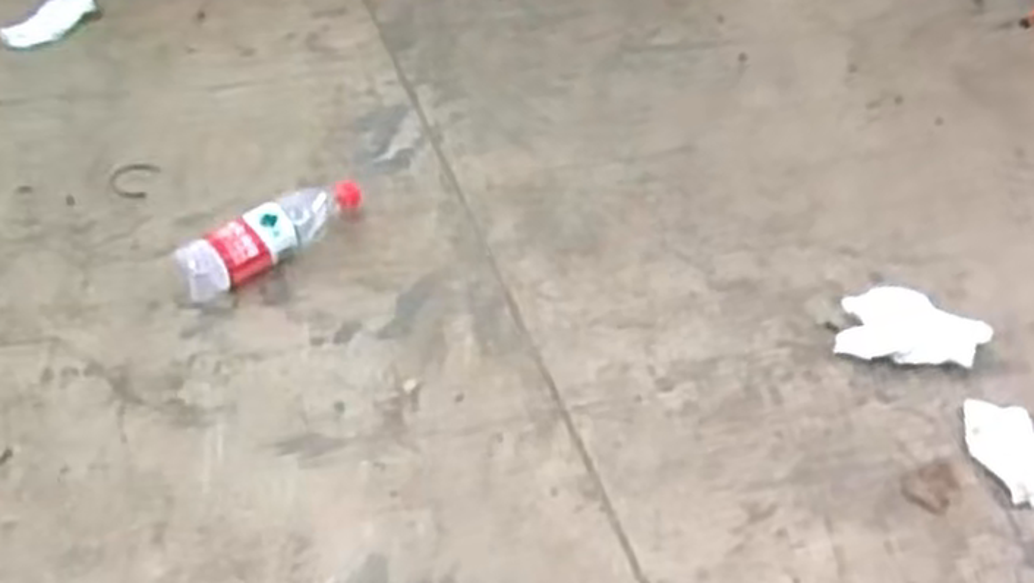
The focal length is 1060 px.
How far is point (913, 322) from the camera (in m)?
1.067
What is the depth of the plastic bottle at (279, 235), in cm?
114.0
